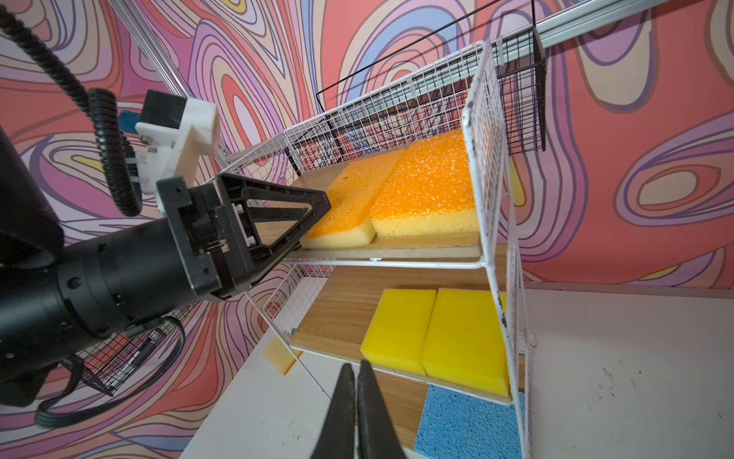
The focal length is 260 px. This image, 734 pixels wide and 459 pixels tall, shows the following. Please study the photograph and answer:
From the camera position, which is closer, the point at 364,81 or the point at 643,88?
the point at 643,88

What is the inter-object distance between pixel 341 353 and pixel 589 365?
0.414 meters

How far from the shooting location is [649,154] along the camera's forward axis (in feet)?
1.265

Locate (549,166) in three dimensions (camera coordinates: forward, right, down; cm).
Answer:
(45.4, 34.9, -10.3)

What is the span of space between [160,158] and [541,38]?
18.02 inches

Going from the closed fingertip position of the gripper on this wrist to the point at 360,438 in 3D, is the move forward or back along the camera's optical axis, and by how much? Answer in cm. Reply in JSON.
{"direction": "back", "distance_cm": 2.9}

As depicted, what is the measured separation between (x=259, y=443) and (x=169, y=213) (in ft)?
2.021

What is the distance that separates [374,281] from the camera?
40.6 centimetres

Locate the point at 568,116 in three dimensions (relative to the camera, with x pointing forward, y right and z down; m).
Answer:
(0.403, 0.340, -0.165)

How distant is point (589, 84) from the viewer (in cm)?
37.3

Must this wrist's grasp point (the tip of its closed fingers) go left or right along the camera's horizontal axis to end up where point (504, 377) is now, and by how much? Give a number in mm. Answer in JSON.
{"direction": "right", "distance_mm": 125}

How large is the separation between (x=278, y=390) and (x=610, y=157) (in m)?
0.800

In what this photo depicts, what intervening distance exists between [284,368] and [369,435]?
0.698 meters

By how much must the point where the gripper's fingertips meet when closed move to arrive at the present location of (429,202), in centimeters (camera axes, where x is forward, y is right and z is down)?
(7.5, 5.2, -6.7)

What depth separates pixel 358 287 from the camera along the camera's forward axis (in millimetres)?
413

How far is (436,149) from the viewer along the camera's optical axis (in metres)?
0.228

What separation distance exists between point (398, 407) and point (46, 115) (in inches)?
35.06

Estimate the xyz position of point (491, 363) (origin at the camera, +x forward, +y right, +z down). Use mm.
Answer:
(215, 118, 106)

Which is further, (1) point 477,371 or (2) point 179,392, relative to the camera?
(2) point 179,392

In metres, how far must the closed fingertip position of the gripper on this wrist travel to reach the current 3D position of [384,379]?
0.502

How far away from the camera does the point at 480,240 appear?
0.484ft

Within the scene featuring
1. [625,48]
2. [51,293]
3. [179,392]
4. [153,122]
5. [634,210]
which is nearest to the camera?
[51,293]

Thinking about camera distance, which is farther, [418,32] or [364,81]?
[364,81]

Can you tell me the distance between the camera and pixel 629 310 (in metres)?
0.452

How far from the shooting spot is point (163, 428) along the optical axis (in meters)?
0.651

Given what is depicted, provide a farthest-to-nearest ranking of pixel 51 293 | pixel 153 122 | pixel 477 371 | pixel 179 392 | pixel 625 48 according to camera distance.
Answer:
pixel 179 392, pixel 625 48, pixel 477 371, pixel 153 122, pixel 51 293

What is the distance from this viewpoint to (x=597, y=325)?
0.455 m
